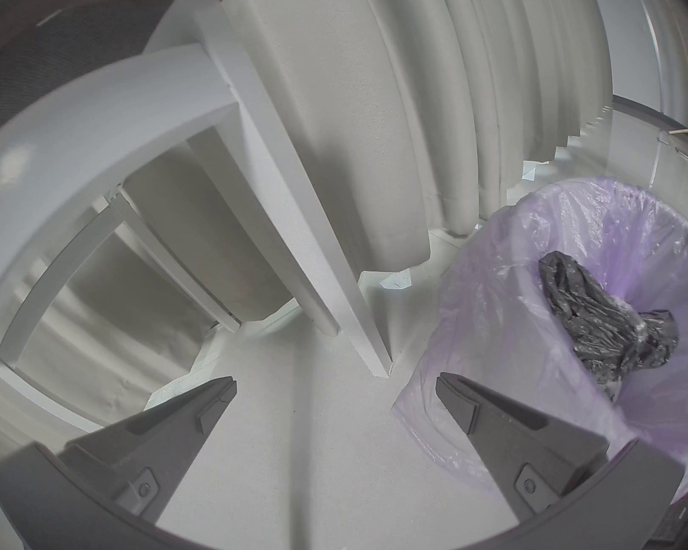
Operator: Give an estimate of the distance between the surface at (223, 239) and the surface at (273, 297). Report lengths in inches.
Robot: 6.3 inches
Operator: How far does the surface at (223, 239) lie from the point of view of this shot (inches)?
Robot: 12.7 inches
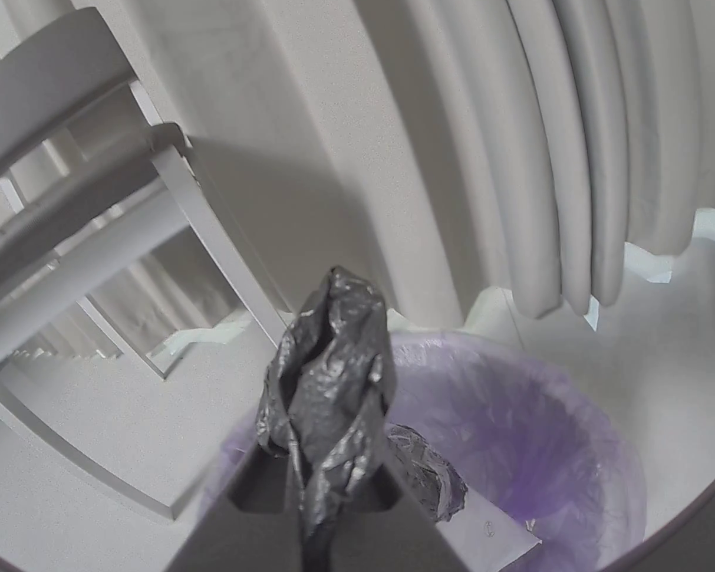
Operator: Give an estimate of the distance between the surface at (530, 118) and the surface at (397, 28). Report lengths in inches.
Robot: 6.7 inches
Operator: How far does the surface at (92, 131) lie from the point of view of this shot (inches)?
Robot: 16.3 inches
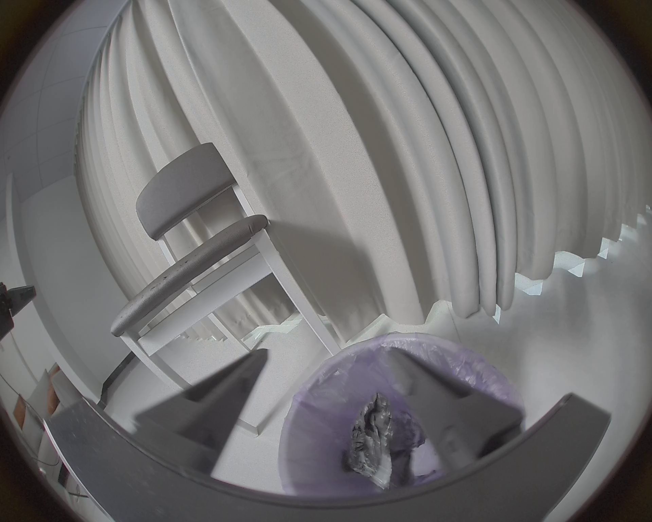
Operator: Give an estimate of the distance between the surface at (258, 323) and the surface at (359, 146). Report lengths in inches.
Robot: 32.6 inches
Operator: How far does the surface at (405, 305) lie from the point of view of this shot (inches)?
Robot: 16.3 inches
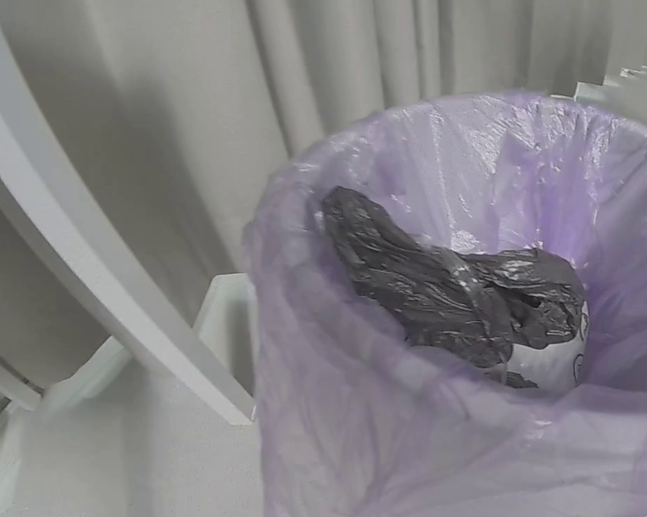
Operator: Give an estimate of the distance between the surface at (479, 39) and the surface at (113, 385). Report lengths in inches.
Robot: 29.2 inches
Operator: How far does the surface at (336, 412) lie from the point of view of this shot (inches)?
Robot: 4.0 inches
